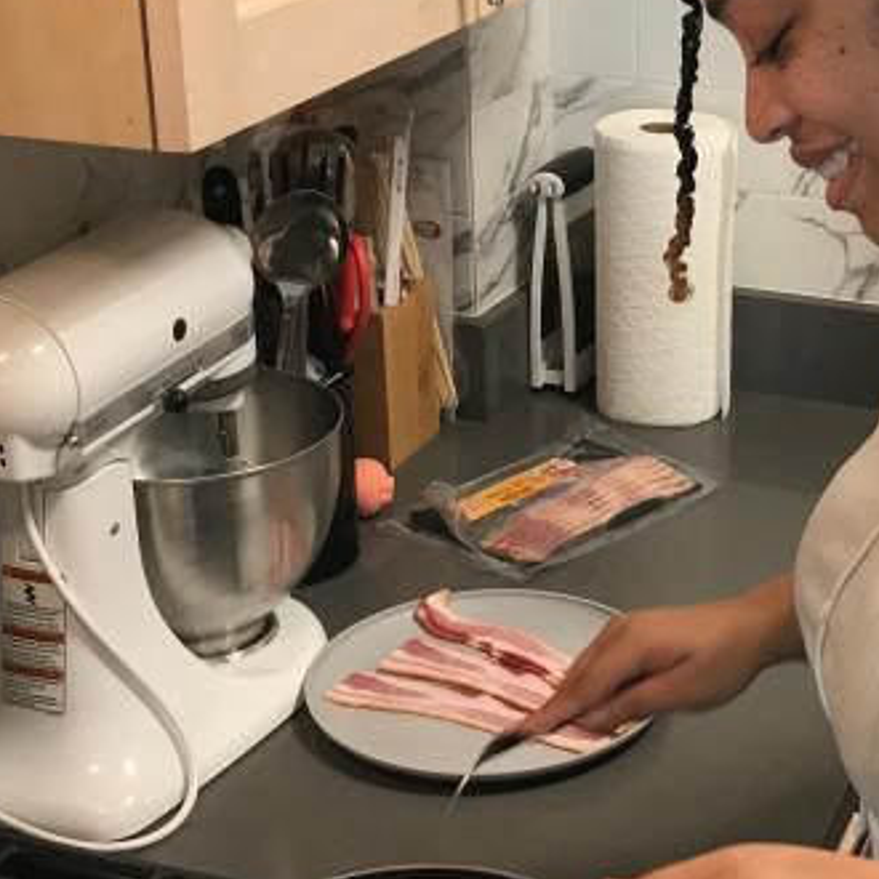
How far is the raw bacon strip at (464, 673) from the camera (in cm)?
154.8
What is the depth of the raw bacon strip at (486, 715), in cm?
151.5
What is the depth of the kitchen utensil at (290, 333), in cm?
172.8
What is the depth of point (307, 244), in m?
1.712
